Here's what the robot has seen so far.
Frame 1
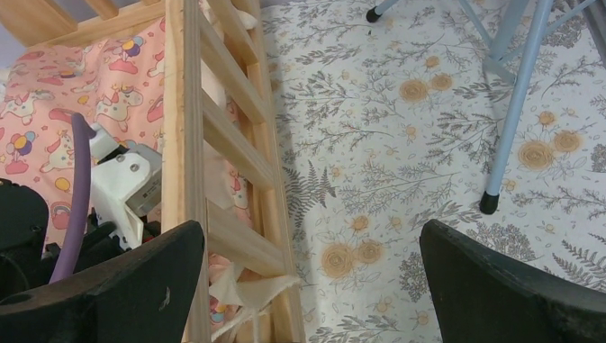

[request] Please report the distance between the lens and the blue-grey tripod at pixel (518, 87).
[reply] 38.9 centimetres
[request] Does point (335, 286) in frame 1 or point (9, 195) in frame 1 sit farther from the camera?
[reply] point (335, 286) in frame 1
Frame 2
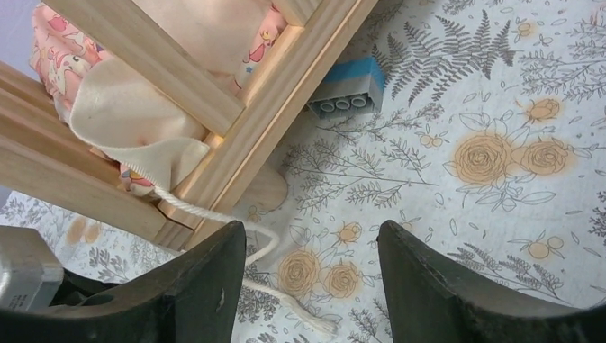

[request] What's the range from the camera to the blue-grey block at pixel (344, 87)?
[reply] 34.6 centimetres
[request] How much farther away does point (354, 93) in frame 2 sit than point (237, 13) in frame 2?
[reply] 9.1 centimetres
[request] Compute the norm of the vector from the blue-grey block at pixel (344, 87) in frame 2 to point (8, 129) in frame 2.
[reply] 24.3 centimetres
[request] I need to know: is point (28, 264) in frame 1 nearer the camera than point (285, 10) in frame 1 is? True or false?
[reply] true
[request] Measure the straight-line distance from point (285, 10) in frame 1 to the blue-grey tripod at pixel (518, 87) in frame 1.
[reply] 44.2 centimetres
